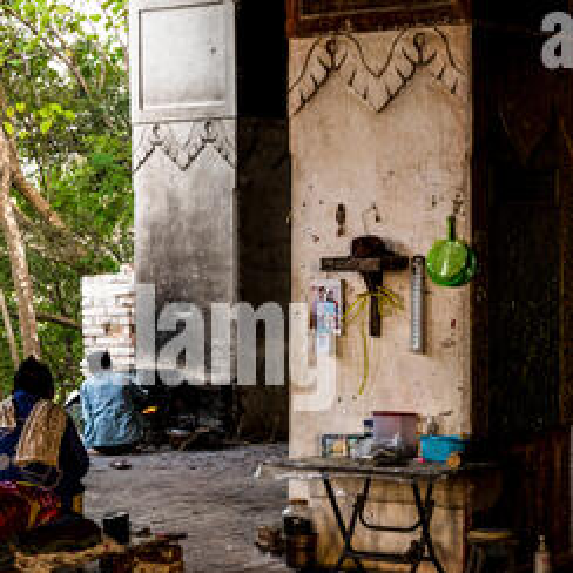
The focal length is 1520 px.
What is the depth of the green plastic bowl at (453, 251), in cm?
847.7
